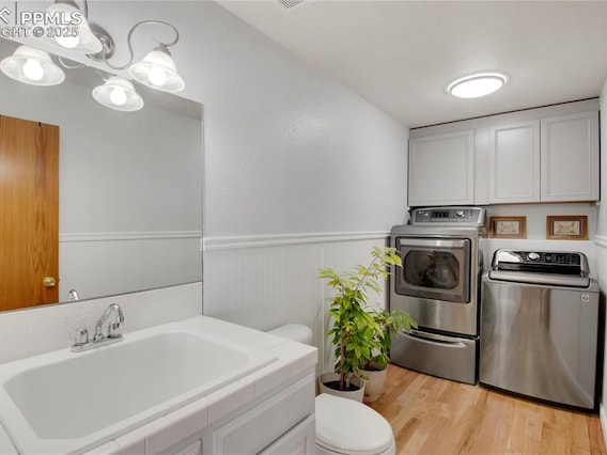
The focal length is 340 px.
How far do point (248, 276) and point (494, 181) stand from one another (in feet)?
8.45

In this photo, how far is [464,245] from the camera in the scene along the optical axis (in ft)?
9.22

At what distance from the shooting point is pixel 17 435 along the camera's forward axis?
66 cm

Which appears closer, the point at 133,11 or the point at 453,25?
the point at 133,11

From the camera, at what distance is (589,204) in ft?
9.83

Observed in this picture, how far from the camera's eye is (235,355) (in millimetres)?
1141

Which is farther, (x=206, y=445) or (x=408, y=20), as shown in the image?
(x=408, y=20)

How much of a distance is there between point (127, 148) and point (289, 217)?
1001 millimetres

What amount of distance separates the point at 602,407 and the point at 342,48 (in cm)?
286

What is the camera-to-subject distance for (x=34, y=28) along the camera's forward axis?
1.04 metres

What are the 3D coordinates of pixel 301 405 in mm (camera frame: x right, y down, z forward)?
(-7, 595, 1142)

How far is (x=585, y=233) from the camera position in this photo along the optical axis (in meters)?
3.02

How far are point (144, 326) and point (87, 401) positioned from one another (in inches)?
13.4

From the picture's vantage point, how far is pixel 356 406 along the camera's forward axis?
1709 mm

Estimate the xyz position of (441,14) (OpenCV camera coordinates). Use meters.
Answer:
(0.69, -1.07, 1.74)

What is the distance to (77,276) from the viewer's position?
117cm

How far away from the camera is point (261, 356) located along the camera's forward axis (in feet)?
3.56

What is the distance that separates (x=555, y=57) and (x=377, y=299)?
214 centimetres

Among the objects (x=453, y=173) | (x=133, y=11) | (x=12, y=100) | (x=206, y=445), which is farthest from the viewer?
(x=453, y=173)

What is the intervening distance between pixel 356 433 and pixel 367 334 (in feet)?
2.20

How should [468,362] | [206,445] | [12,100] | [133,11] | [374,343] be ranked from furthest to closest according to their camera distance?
[468,362], [374,343], [133,11], [12,100], [206,445]

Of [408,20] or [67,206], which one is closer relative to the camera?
[67,206]

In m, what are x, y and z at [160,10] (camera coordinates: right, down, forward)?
(-0.59, -0.90, 1.39)
